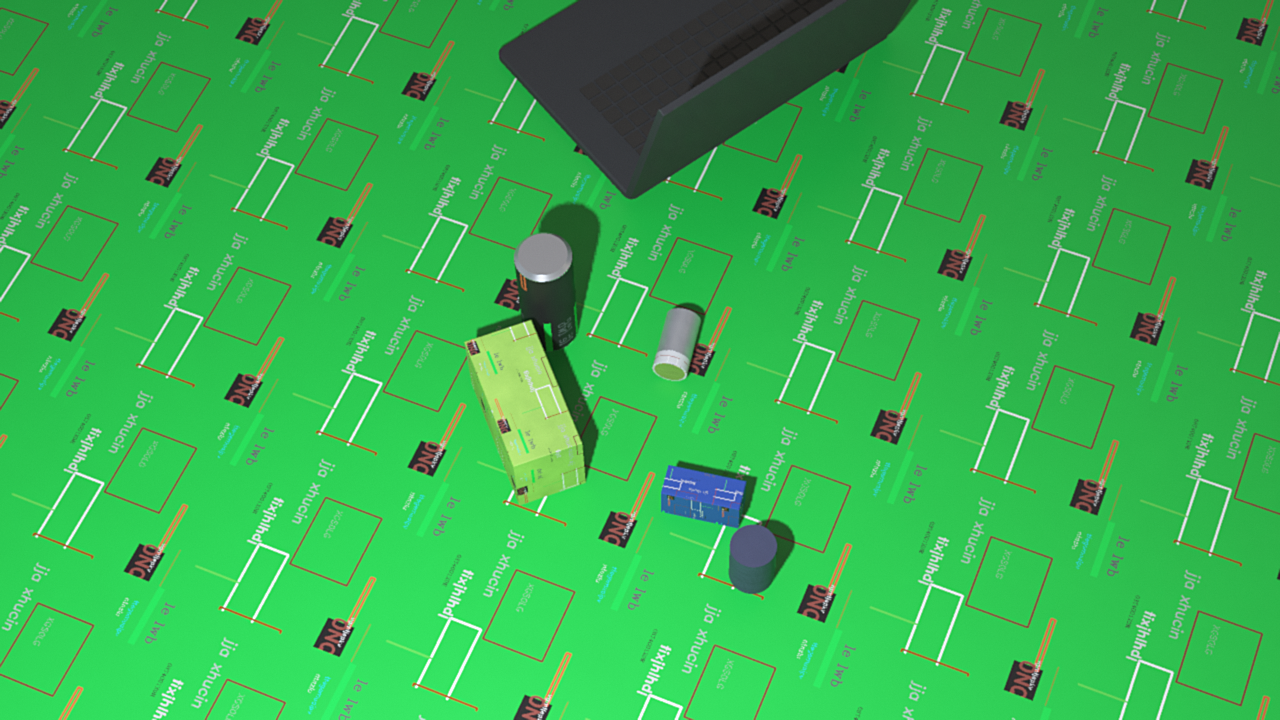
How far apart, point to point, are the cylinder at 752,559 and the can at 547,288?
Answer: 1.0 feet.
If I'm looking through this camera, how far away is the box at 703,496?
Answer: 6.5 feet.
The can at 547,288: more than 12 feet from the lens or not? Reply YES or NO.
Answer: NO.
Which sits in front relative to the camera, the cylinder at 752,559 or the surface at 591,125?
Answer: The cylinder at 752,559.
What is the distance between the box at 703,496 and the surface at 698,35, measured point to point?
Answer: 1.8 feet.
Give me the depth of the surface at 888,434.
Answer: 6.7 feet.
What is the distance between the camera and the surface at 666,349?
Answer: 6.8 feet.
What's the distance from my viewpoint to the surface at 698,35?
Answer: 7.4 feet.
